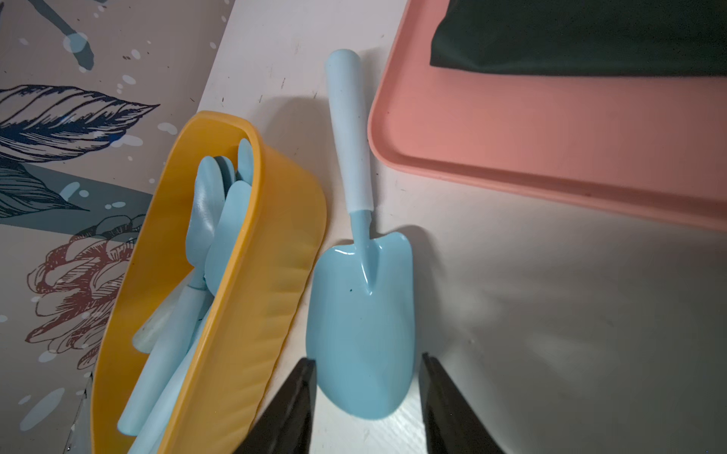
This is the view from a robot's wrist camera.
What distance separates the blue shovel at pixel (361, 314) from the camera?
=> 14.5 cm
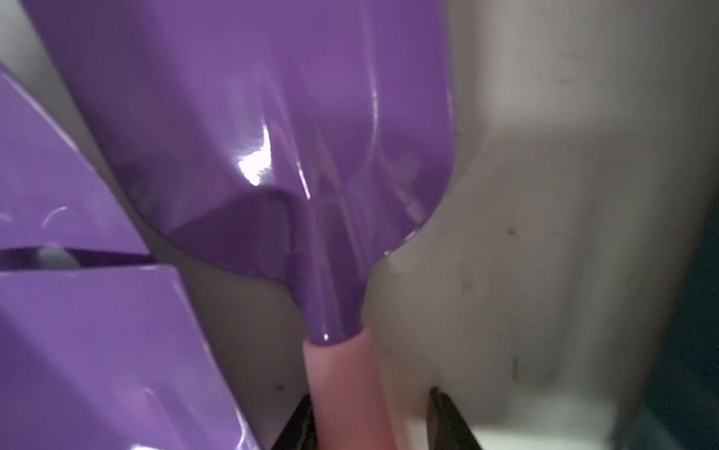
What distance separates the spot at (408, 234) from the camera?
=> 7.3 cm
